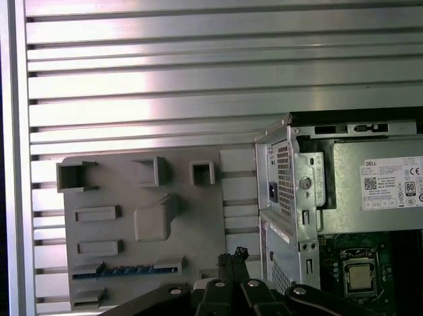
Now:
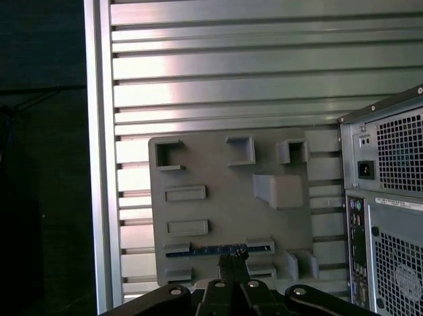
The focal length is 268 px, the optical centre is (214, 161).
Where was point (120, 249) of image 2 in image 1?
[35, 269]
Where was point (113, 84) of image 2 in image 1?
[29, 103]
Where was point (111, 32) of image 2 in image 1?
[27, 51]
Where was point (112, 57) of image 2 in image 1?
[28, 76]
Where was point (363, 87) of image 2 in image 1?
[281, 106]
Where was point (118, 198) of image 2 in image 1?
[33, 218]
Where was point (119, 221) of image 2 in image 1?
[33, 240]
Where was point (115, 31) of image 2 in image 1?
[32, 49]
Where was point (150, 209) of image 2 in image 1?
[64, 229]
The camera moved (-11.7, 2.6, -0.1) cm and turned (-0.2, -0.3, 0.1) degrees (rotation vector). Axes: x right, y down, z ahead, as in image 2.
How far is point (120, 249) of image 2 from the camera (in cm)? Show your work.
In image 1: (35, 269)
Lens distortion: small
With the camera's turn undone = (35, 269) rotated by (0.2, 0.3, -0.1) degrees = (37, 268)
Disparity in x = 37 - 120 = -83 px
Pixels from centre = 37 - 214 = -177 px
Depth = (focal length * move right - pixels from centre * move ahead) / disparity = (268 * (-11.7) - (-177) * (-0.1)) / (-83) = (-3135.6 - 17.7) / (-83) = -3153.3 / (-83) = 38.0 cm
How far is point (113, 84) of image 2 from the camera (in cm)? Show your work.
In image 1: (29, 103)
Lens distortion: small
With the camera's turn undone = (29, 103) rotated by (0.2, 0.3, -0.1) degrees = (31, 103)
Disparity in x = 31 - 113 = -82 px
Pixels from centre = 31 - 214 = -183 px
Depth = (focal length * move right - pixels from centre * move ahead) / disparity = (268 * (-11.7) - (-183) * (-0.1)) / (-82) = (-3135.6 - 18.3) / (-82) = -3153.9 / (-82) = 38.5 cm
